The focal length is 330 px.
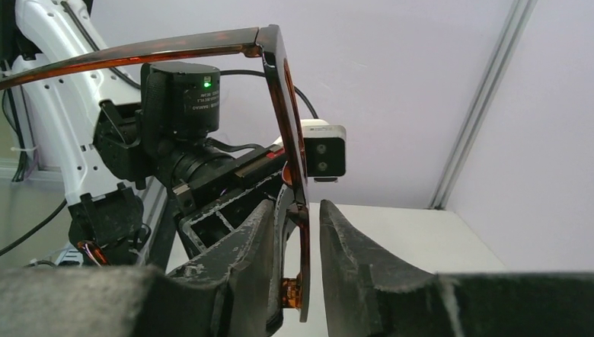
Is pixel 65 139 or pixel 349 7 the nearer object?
pixel 65 139

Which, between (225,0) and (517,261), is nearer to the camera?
(225,0)

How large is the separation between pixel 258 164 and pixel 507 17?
2.534ft

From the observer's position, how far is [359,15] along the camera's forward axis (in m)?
0.683

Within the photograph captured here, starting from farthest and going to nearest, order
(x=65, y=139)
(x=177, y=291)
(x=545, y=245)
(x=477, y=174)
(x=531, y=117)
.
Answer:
(x=477, y=174), (x=531, y=117), (x=545, y=245), (x=65, y=139), (x=177, y=291)

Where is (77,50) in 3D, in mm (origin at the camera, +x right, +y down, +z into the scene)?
(-231, -124, 343)

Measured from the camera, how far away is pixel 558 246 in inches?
23.64

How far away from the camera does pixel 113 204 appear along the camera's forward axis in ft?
1.465

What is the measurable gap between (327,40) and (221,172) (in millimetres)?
553

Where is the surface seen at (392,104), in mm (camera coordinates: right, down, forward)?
(232, -154, 790)

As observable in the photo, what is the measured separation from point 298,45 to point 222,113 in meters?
0.225

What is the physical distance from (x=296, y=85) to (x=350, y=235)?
2.198 ft

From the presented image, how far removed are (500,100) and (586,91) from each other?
0.193 metres

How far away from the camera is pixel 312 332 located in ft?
1.596

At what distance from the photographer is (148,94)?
26.6 cm

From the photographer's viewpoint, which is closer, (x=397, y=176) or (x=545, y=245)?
(x=545, y=245)

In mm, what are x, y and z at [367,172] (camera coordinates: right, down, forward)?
(188, 11, 871)

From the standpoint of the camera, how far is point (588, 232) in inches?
21.80

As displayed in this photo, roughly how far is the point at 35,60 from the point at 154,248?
0.337m

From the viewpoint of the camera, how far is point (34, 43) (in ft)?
1.271

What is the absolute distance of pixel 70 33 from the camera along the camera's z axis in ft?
1.154

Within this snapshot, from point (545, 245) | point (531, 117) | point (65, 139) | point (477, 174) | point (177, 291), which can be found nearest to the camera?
point (177, 291)

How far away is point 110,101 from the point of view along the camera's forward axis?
32.3 centimetres
